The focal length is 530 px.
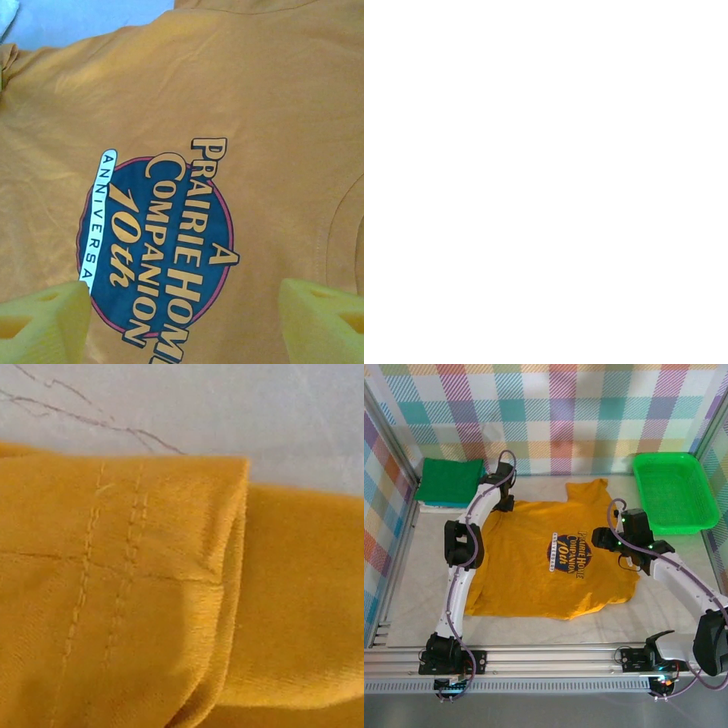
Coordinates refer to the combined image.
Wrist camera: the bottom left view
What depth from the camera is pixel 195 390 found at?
3.89 inches

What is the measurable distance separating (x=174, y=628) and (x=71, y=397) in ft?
0.165

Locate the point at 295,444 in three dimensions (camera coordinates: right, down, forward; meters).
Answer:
(0.019, -0.018, 0.098)

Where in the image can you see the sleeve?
(79, 595)

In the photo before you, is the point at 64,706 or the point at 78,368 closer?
the point at 64,706

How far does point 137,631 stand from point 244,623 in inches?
0.82

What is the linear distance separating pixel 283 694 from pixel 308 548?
0.025m

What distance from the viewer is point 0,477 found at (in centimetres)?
8.4

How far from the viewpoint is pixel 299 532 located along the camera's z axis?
3.66 inches

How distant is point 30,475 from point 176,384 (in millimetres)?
33

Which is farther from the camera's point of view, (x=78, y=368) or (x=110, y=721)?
(x=78, y=368)

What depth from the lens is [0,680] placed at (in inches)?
3.14

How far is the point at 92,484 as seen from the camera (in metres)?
0.082

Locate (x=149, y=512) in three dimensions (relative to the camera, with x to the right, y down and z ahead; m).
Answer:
(-0.005, -0.005, 0.080)

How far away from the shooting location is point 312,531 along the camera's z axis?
9.3cm

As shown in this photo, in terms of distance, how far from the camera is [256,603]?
0.298 feet

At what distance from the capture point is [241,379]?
0.098 meters
